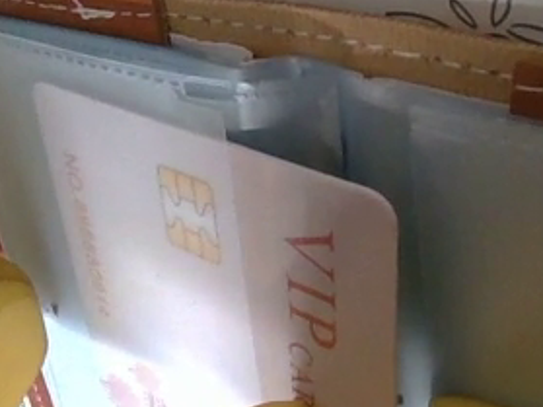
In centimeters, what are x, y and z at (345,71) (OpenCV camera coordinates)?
(0.8, -1.4, 7.9)

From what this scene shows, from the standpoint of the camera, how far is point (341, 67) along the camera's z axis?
8.0 centimetres

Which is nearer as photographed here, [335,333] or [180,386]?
[335,333]

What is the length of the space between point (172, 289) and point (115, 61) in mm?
30

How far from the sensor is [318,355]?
89 millimetres

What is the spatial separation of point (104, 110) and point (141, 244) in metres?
0.018

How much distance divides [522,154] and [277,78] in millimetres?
27

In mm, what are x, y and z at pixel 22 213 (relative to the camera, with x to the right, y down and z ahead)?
(-37, 1, 120)

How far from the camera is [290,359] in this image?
0.092 m

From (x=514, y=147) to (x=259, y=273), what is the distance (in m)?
0.034

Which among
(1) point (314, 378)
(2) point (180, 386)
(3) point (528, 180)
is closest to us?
(3) point (528, 180)

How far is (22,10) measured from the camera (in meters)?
0.105

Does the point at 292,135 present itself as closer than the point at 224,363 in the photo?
Yes

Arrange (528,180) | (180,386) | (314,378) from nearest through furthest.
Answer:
(528,180) < (314,378) < (180,386)

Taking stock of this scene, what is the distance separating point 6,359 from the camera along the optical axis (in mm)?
115

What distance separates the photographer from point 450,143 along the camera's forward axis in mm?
72

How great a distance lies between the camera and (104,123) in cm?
9.4

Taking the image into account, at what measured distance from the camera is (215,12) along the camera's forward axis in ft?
0.287

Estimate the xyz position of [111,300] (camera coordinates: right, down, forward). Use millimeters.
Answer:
(-22, 14, 113)

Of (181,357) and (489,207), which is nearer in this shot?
(489,207)

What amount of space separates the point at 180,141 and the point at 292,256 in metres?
0.018

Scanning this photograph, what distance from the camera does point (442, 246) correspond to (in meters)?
0.078
